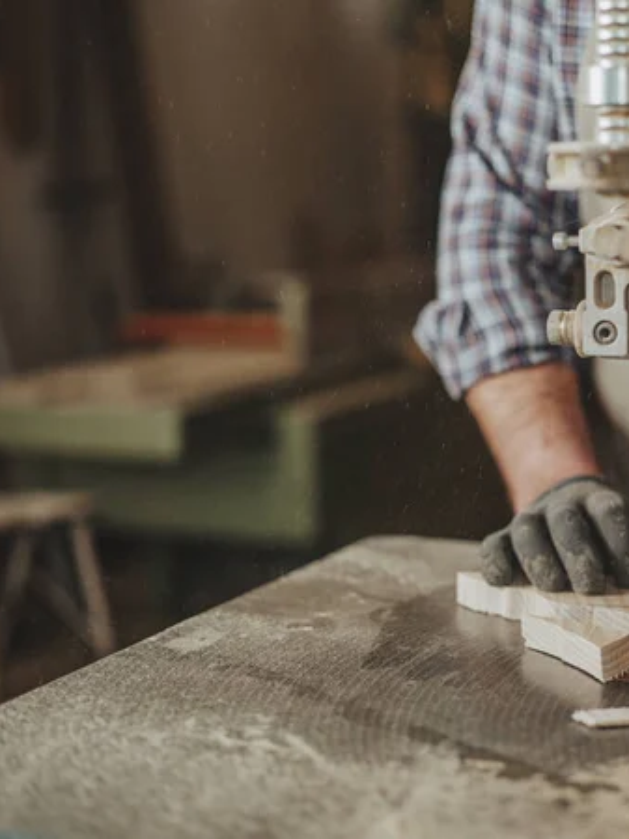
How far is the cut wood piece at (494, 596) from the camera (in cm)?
143.6
